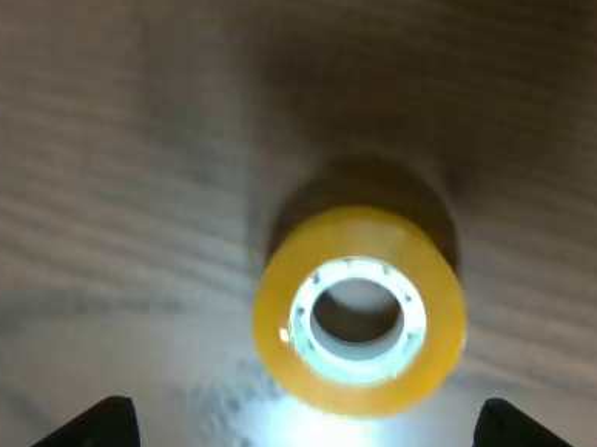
Is the gripper lined up with the tape roll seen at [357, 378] to within 40 mm? Return a boolean.
=> True
How far ahead along the tool axis is the tape roll from the TCP? (Unit: mm) A rough figure will do. Reply in plain English.
=> The approach-axis offset between the TCP and the tape roll is 34 mm.
